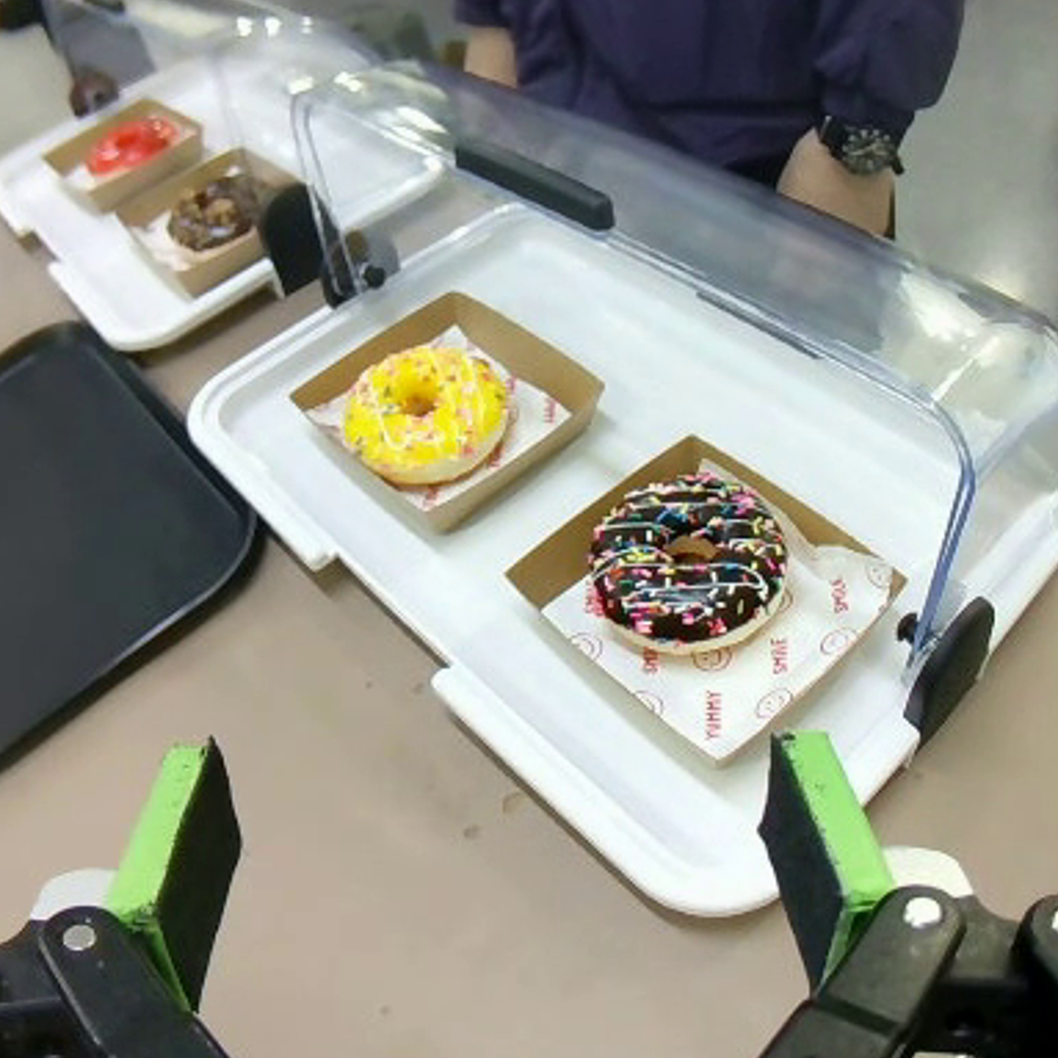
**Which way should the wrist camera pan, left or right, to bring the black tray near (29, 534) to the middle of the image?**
left

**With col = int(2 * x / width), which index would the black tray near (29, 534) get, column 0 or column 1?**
column 0

